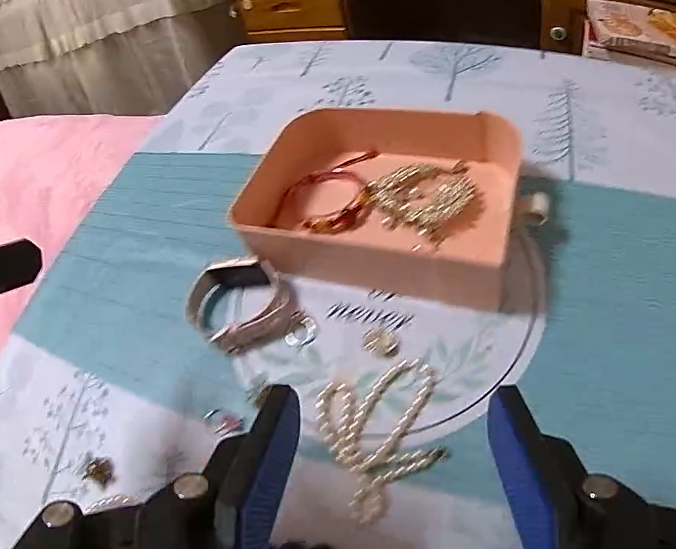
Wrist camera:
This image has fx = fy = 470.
[request] Locate the shallow pink tray with one point.
[reply] (377,276)
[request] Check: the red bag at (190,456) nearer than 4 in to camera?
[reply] The camera can't see the red bag from here.
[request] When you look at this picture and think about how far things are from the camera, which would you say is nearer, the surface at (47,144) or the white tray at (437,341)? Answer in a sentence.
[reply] I can't see the white tray here.
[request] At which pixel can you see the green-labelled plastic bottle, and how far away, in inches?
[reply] I can't answer that: there isn't a green-labelled plastic bottle in the photo.
